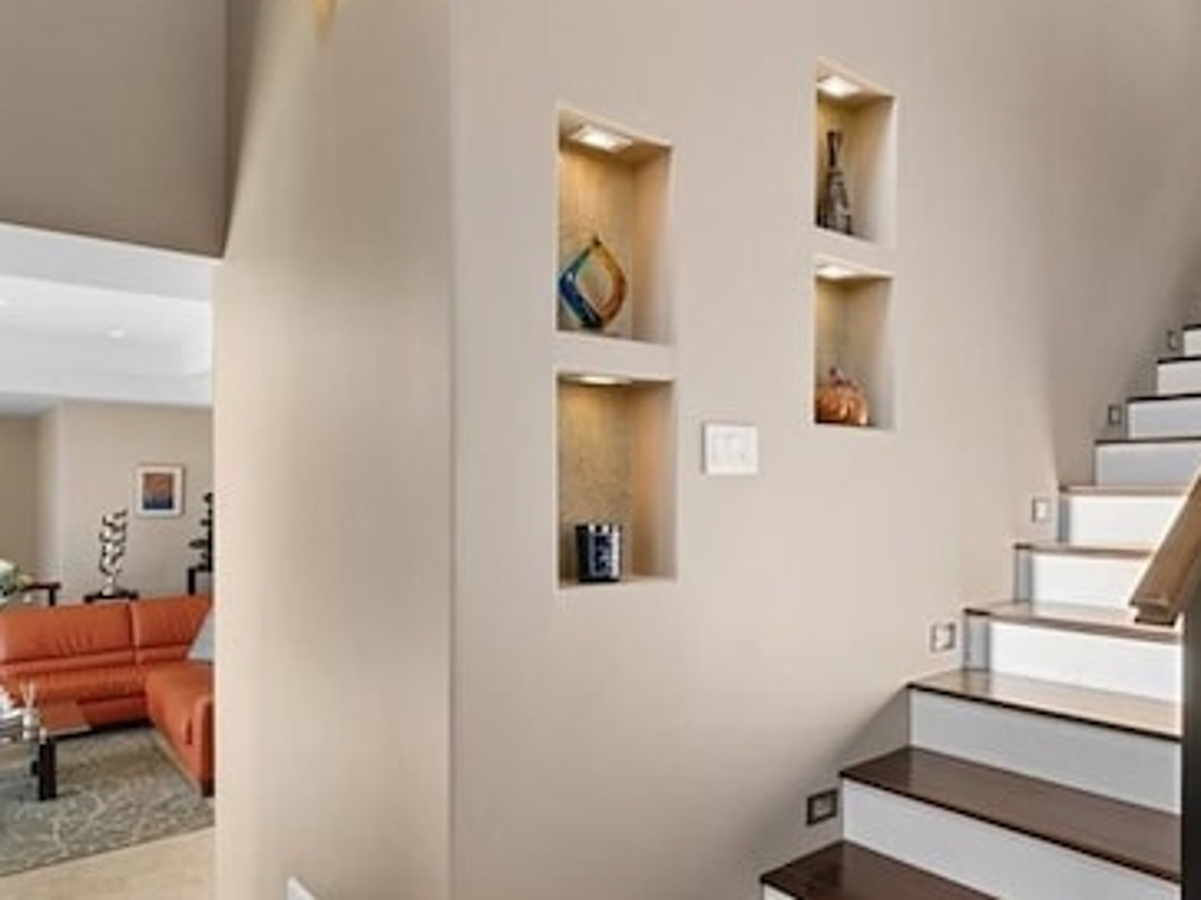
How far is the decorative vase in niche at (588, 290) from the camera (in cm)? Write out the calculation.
Endpoints: (593, 235), (593, 332)
Physical size ≈ 22.5 cm
Apparent size = 332 − 235 = 97 px
Focal length ≈ 900 px
Distance from the camera = focal length × physical size / apparent size = 900 × 22.5 / 97 = 208.8 cm
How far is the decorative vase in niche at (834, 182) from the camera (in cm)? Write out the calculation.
Endpoints: (827, 131), (841, 234)
Physical size ≈ 30.5 cm
Apparent size = √((841 − 827)² + (234 − 131)²) = 104 px
Distance from the camera = focal length × physical size / apparent size = 900 × 30.5 / 104 = 263.9 cm
